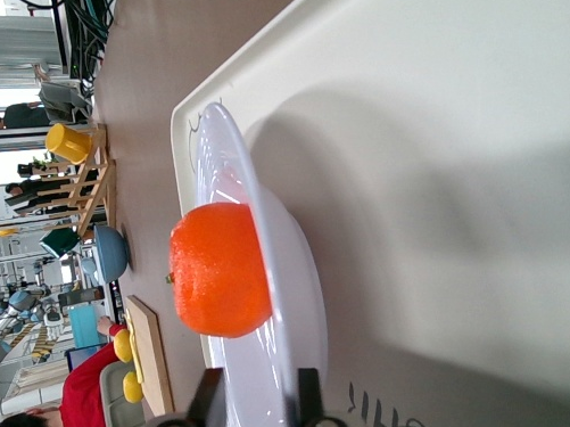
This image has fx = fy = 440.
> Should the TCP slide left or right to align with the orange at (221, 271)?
To center on the orange at (221, 271), the arm must translate left.
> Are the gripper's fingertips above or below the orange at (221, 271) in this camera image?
In the camera image, the gripper's fingertips are below the orange at (221, 271).
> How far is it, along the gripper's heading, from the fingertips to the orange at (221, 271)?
Moving straight along its axis, the tool tip reaches the level of the orange at (221, 271) after 41 millimeters.
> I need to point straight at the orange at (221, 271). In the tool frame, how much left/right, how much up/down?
The in-plane displacement from the gripper axis to the orange at (221, 271) amounts to 20 millimeters to the left and 37 millimeters up.
